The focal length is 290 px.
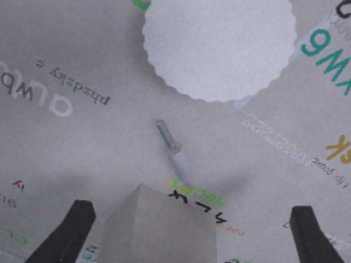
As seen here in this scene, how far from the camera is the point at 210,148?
5.79 inches

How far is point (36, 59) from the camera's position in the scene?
11.9 cm

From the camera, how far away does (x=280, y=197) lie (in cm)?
17.1

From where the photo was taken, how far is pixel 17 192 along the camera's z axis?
0.617ft

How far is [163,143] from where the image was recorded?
0.483ft

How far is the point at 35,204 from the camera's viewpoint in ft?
0.643

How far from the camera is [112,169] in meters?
0.163

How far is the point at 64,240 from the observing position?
0.098 meters
